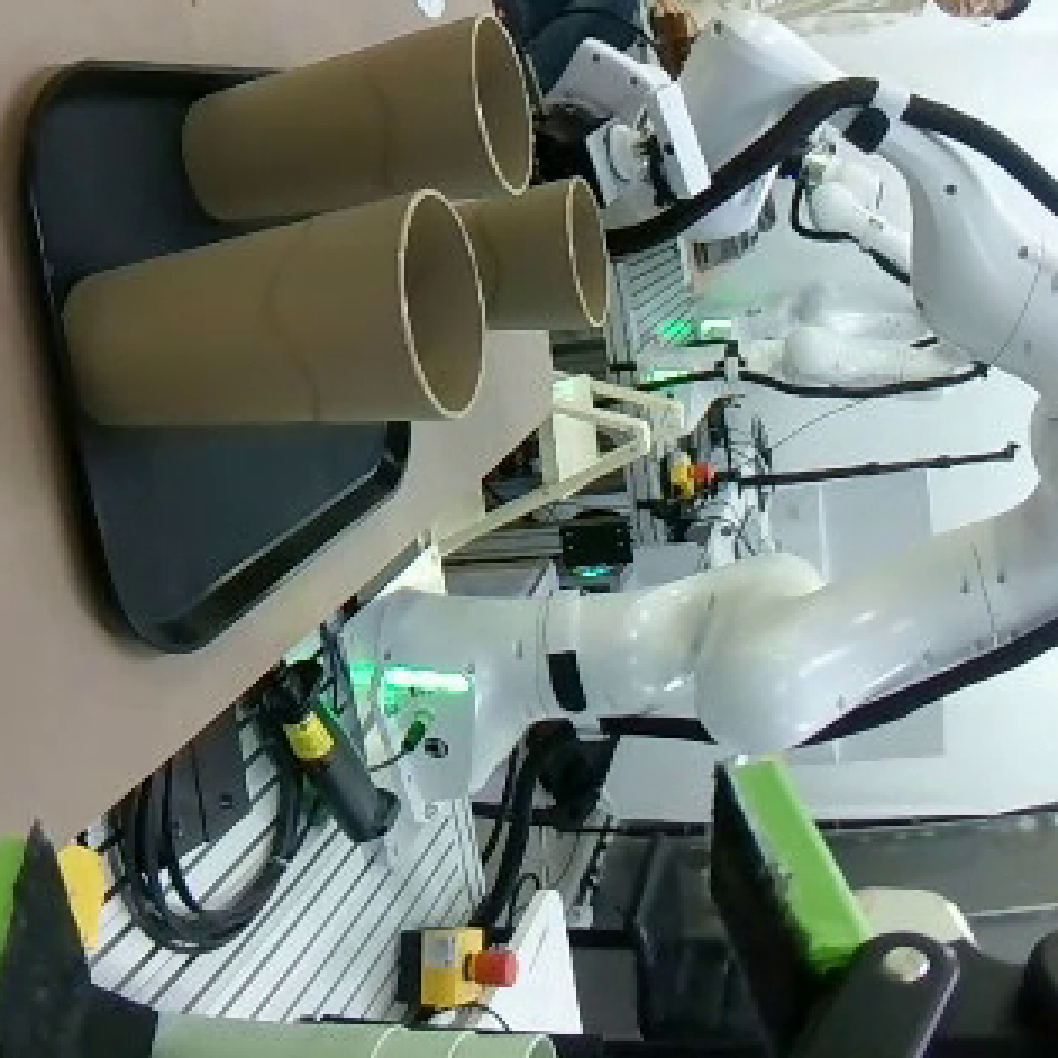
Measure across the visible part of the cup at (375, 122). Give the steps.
Physical size: about 16.4 cm
Edges: (182, 150), (526, 101)
Size in pixels = sqrt((526 - 182)^2 + (150 - 101)^2) = 347 px
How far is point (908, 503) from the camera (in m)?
2.751
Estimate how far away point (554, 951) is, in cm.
129.4
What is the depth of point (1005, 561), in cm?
83.9
